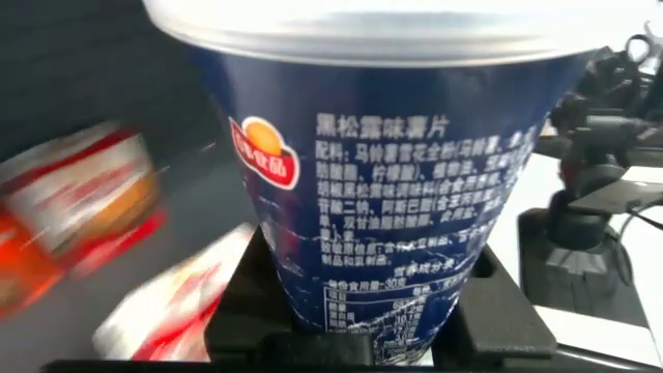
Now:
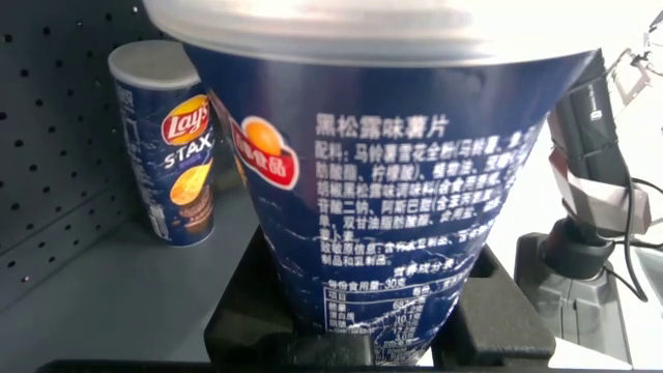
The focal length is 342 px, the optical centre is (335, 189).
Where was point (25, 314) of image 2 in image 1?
[201, 191]
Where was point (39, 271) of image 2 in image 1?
[207, 170]
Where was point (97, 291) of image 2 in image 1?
[236, 185]
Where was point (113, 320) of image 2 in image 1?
[246, 198]
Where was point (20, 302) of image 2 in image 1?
[198, 185]
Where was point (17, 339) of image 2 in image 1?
[198, 200]
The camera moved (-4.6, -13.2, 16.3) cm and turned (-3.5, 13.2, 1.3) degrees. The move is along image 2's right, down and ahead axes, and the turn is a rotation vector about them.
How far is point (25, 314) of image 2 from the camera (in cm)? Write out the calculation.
In image 1: (201, 191)
Lens distortion: too large to triangulate
Depth by eye ≈ 29.5 cm
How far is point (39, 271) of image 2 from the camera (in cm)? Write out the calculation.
In image 1: (207, 170)
Lens distortion: too large to triangulate
Depth by eye ≈ 31.2 cm
